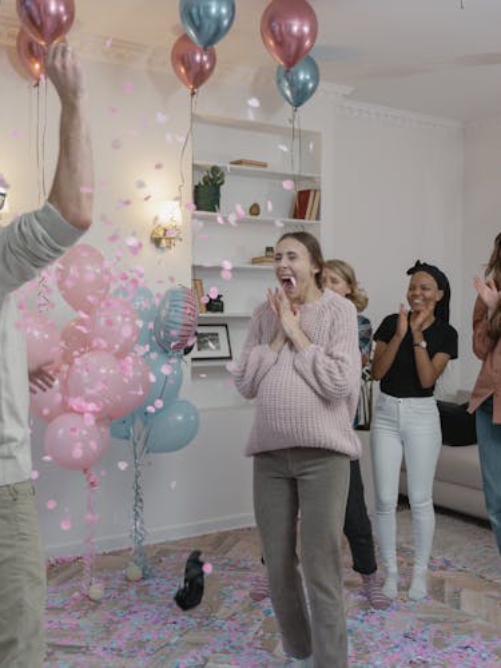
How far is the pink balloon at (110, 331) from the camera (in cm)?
327.5
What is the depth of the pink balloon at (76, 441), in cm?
324.6
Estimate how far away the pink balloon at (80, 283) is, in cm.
325.6
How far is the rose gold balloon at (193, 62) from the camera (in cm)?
409.8
